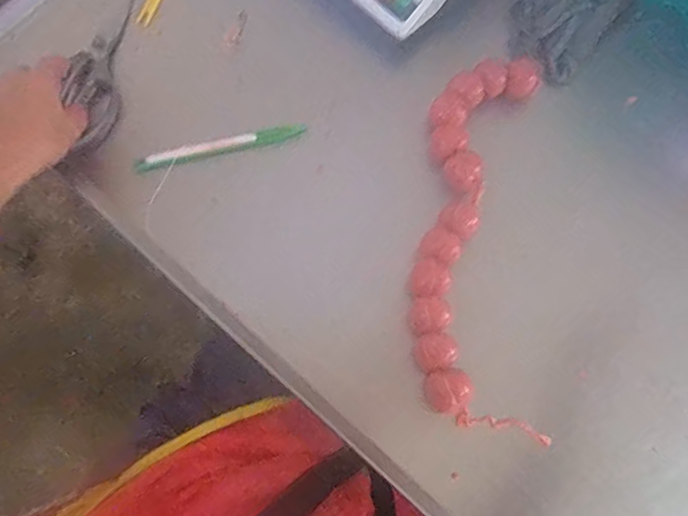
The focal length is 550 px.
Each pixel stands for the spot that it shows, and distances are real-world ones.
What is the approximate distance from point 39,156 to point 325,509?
0.404 m

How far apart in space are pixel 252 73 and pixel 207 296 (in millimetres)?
245

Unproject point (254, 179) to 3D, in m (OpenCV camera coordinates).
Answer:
(-0.093, -0.082, 0.564)

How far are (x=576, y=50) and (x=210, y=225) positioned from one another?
42.9 cm

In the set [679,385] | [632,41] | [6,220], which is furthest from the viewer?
[632,41]

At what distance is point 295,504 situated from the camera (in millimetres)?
489

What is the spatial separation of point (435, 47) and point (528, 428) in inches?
16.18

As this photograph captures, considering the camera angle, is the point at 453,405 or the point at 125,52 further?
the point at 125,52

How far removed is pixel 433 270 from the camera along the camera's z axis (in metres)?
0.498

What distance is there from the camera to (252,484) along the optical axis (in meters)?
0.485

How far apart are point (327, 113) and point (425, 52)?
136mm

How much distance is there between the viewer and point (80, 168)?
53.5 cm

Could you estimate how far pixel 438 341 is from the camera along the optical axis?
0.483 metres

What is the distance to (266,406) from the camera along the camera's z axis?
21.34 inches

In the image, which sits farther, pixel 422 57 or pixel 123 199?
pixel 422 57

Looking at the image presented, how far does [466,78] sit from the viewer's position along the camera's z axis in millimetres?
553

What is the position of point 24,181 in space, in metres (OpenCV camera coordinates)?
(-0.270, -0.064, 0.458)

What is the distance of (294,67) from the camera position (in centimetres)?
58.4

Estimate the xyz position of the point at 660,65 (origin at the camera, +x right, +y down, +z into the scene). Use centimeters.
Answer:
(33.5, -20.4, 58.2)

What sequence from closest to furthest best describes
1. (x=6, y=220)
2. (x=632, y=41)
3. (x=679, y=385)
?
(x=6, y=220)
(x=679, y=385)
(x=632, y=41)

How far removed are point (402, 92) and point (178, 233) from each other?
28.2 cm

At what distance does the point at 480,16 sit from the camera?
0.621 meters

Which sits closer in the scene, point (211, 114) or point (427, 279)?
point (427, 279)
